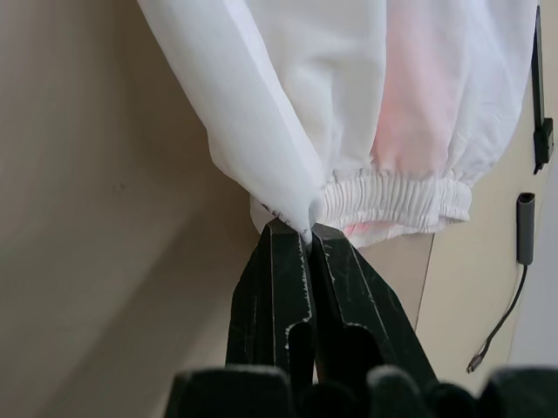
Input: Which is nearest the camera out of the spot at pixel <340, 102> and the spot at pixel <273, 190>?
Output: Comparing how far the spot at pixel <340, 102> and the spot at pixel <273, 190> are from the camera, the nearer is the spot at pixel <273, 190>.
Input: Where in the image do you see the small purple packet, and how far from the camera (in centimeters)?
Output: I'd need a view that shows the small purple packet, and this one doesn't.
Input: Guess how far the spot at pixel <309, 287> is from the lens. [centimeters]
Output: The spot at pixel <309, 287> sits 6.4 centimeters from the camera.
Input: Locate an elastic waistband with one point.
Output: <398, 193>
